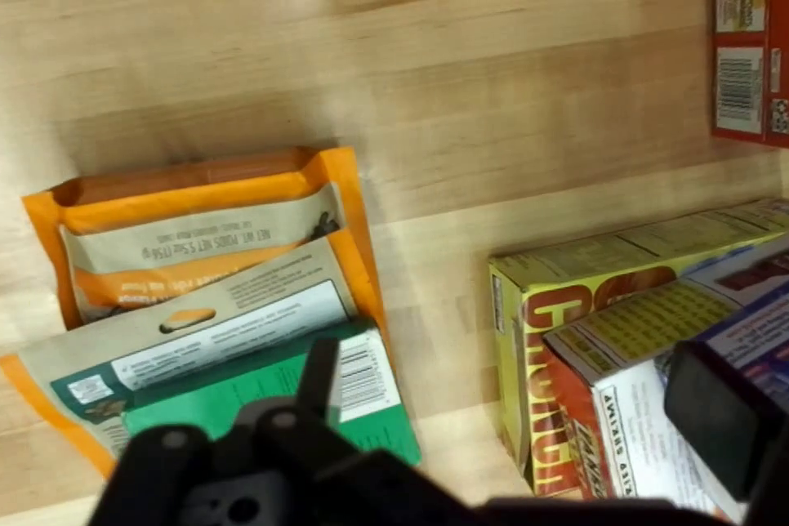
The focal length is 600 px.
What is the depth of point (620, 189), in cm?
36.3
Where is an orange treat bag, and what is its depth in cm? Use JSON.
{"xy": [147, 234], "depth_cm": 26.3}
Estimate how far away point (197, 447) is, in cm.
10.3
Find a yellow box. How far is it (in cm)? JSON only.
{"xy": [564, 280], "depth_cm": 31.7}
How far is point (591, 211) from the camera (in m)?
0.364
